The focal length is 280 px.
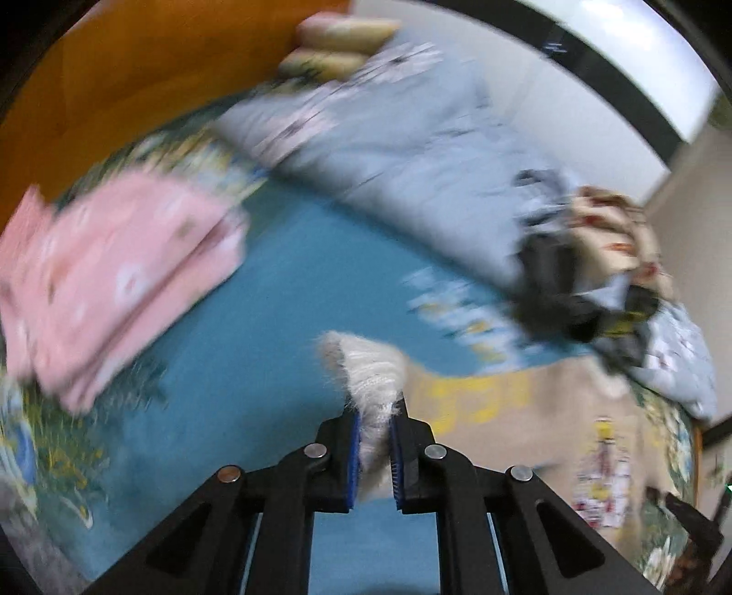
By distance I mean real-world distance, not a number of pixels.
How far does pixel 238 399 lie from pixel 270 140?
1.257ft

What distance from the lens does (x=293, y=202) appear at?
0.364 metres

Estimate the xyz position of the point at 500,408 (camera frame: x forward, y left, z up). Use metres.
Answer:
(0.265, -0.138, -0.091)

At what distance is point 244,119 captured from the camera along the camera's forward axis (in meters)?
0.363

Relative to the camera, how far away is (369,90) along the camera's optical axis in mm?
520

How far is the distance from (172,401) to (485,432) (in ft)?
0.981

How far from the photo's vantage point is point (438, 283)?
360mm

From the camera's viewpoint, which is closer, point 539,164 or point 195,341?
point 195,341

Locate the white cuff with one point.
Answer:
(370, 365)

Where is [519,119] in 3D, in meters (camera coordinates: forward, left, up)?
(1.061, -0.805, 1.087)

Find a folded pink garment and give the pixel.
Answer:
[110, 274]

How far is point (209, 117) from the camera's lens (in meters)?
0.438

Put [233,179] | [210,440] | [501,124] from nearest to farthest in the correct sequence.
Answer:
[210,440], [233,179], [501,124]

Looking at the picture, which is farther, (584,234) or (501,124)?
(501,124)

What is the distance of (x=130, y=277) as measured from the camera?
0.181m

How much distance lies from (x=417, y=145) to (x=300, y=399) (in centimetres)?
48.7

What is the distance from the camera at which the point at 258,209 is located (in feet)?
1.115

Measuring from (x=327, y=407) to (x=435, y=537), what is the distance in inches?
6.39

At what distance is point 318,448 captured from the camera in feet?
0.245
